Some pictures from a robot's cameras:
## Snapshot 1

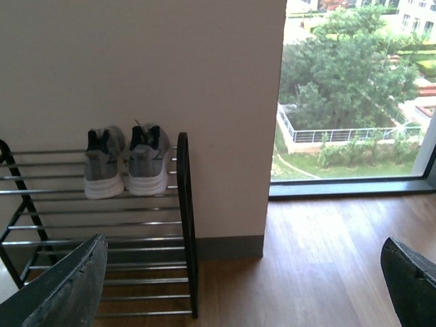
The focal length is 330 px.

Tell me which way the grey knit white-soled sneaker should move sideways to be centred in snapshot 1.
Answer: right
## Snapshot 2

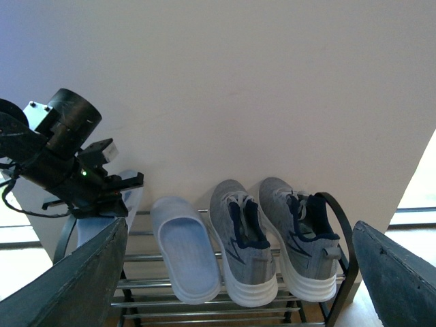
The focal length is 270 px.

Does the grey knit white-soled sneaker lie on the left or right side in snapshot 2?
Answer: right
